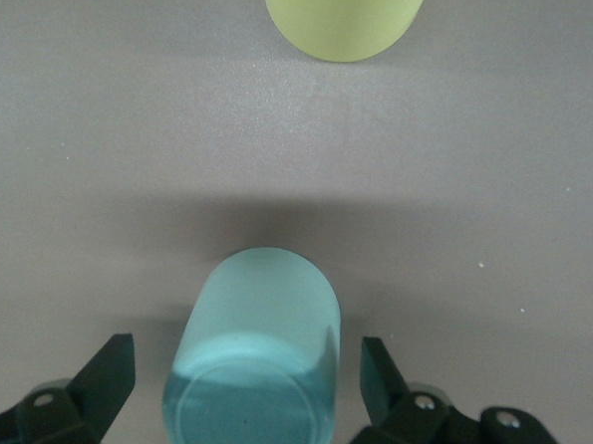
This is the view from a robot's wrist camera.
Along the camera's left-right direction, which way would the yellow cup seen at <349, 5> have to move to get closer to the upside-down pale green plastic cup seen at <253, 355>: left or right?
left
After mirroring the image horizontally, which of the two has the smaller x coordinate, the yellow cup seen at <349, 5> or the upside-down pale green plastic cup seen at <253, 355>?
the yellow cup
If the photo were read like a map with north at the top, which of the yellow cup seen at <349, 5> or the upside-down pale green plastic cup seen at <253, 355> would be further south?
the upside-down pale green plastic cup
A scan reads the image's pixels row by row starting from the bottom. Which does it reach first, the upside-down pale green plastic cup seen at <253, 355> or the yellow cup seen at <349, 5>?
the upside-down pale green plastic cup
